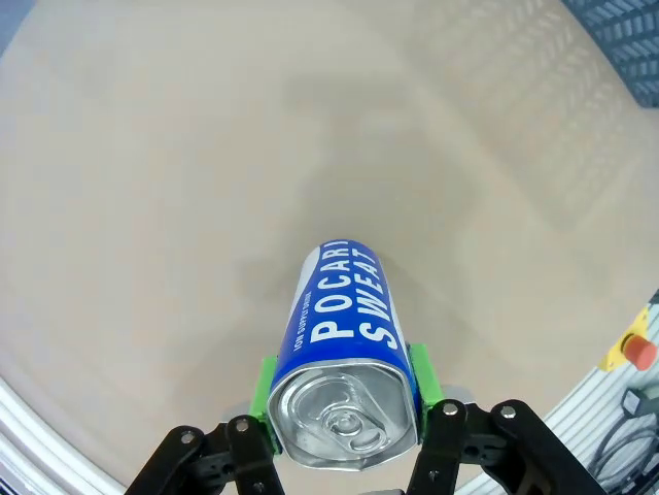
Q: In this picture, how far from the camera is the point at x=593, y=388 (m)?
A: 0.45
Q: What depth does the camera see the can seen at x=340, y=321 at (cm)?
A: 13
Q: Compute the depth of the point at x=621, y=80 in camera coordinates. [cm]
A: 21
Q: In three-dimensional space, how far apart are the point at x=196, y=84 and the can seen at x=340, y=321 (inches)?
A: 7
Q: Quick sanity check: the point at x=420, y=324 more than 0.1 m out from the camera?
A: yes
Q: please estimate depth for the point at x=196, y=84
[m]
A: 0.21
